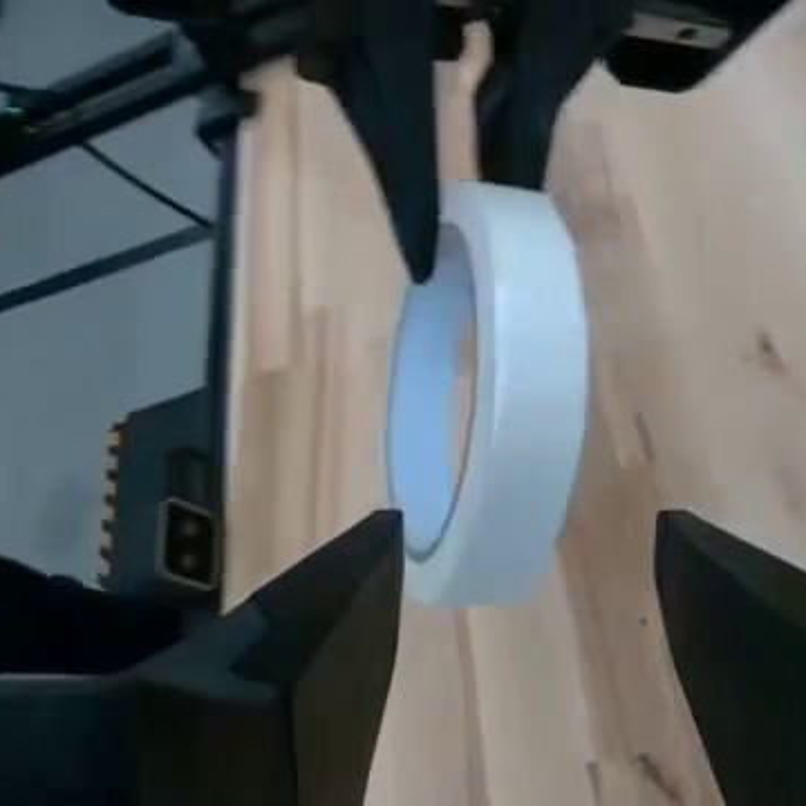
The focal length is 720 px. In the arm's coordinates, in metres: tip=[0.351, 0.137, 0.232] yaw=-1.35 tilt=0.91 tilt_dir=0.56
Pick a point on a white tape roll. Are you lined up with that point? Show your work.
White tape roll: at (482, 525)
Going straight down, the gripper lands at: (704, 694)
Offset right in the image ≈ -0.018 m
Offset up in the image ≈ 0.011 m
Image right, in the arm's axes = (cos(yaw), sin(yaw)) = (cos(-1.35), sin(-1.35)) = (0.219, -0.976)
Image up, in the arm's axes = (-sin(yaw), cos(yaw)) = (0.976, 0.219)
Move = offset right × image right + offset up × image up = -0.018 × (0.219, -0.976) + 0.011 × (0.976, 0.219) = (0.007, 0.020) m
Target = tip + move = (0.351, 0.137) + (0.007, 0.020) = (0.358, 0.157) m
Distance to move = √(0.007² + 0.020²) = 0.021 m
Lined up (within 0.02 m)? 0.021 ≥ 0.02, so no
